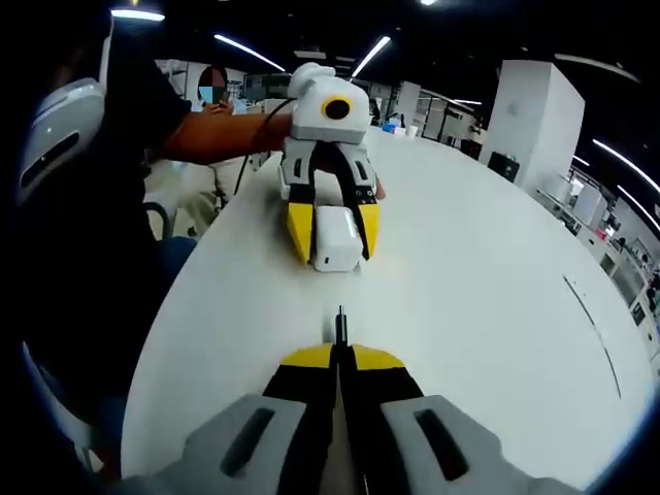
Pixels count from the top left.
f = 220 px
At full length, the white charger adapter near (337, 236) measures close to 2 in.
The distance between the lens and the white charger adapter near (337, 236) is 7 in.
